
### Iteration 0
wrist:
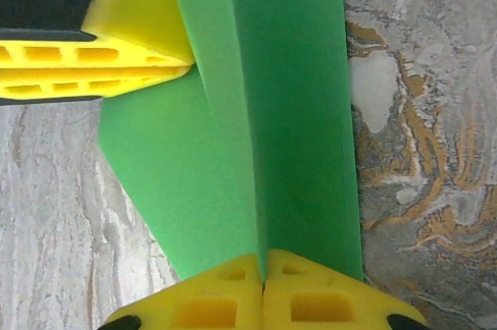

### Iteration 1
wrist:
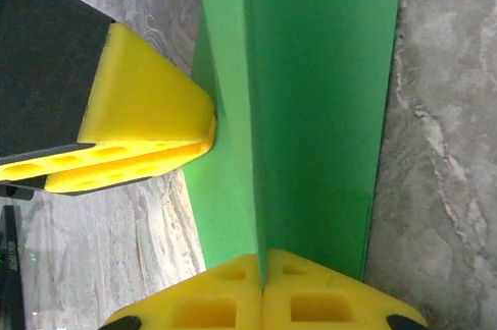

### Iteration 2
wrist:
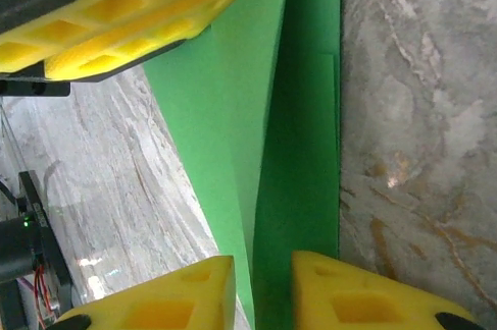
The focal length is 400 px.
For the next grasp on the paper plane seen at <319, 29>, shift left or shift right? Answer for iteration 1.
right
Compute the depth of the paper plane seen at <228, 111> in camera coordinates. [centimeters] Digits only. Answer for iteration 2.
11.0
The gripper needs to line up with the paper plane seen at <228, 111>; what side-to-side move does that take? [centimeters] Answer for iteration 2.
left: 1.0
